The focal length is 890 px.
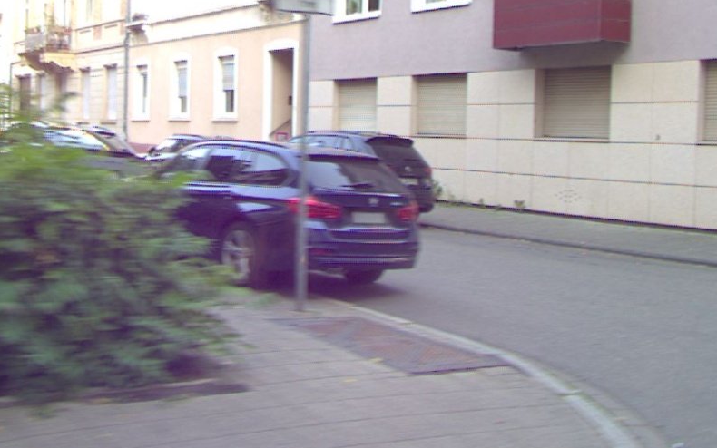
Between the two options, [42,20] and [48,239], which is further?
[42,20]

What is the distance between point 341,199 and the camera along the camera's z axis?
848 cm

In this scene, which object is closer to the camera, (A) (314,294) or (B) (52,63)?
(A) (314,294)

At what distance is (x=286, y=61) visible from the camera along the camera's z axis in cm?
2562

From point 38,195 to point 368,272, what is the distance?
5737 millimetres

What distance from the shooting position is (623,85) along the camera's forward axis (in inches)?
666

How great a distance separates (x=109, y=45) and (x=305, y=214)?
26.9 metres

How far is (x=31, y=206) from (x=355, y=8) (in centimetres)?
1871

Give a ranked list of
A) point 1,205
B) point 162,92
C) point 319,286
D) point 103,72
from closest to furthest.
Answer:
point 1,205, point 319,286, point 162,92, point 103,72

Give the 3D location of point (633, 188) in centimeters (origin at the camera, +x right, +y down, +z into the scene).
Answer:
(468, -65, 1688)

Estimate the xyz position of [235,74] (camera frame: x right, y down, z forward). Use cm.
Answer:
(-362, -424, 2614)

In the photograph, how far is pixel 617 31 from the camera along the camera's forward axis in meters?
16.7

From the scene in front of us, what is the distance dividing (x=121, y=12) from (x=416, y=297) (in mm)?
25722

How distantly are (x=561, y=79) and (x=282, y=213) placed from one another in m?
11.3

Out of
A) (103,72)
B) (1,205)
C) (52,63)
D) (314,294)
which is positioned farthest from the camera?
(52,63)

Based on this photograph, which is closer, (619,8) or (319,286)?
(319,286)

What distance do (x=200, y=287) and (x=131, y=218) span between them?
2.58 feet

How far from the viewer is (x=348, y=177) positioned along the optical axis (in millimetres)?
8758

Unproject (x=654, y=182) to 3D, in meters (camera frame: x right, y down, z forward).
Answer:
(4.93, -0.73, 16.60)

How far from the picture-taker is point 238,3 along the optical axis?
25.9 m

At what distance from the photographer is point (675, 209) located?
53.8 feet

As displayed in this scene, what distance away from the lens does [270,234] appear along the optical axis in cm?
835

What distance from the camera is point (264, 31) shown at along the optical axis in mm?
24978
